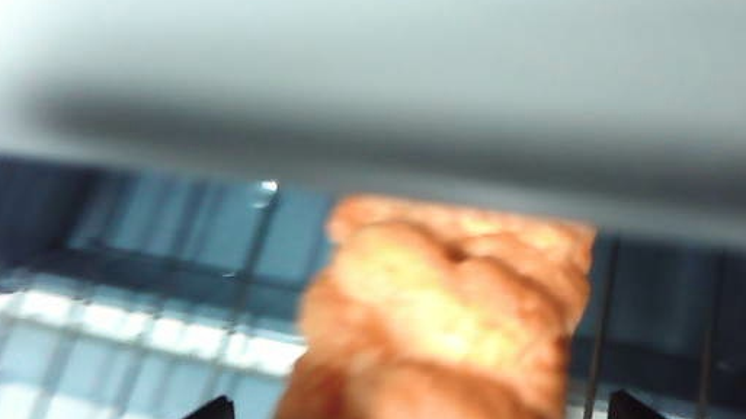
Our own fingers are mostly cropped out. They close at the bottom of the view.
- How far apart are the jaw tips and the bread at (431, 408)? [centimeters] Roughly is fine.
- Approximately 2 cm
